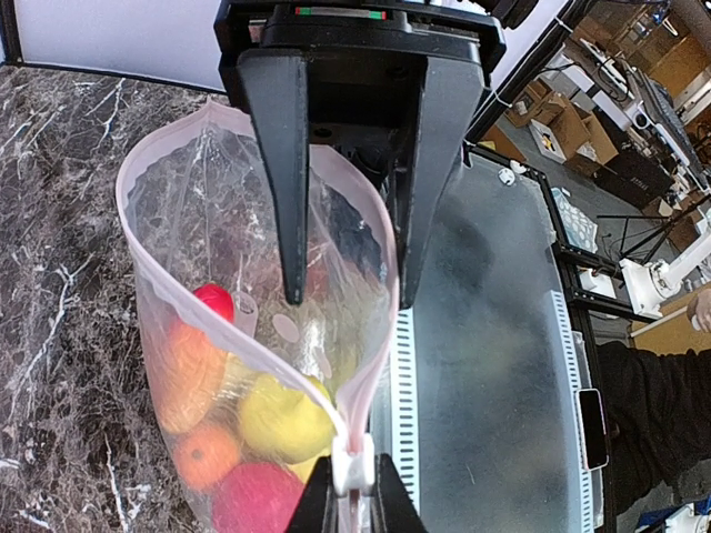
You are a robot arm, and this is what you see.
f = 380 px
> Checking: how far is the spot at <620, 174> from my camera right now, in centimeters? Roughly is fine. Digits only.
280
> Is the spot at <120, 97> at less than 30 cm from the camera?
No.
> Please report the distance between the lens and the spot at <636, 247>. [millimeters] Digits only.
2528
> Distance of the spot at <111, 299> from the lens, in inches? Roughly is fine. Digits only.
15
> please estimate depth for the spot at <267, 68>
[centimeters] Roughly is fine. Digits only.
10
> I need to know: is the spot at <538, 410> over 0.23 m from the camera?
Yes.
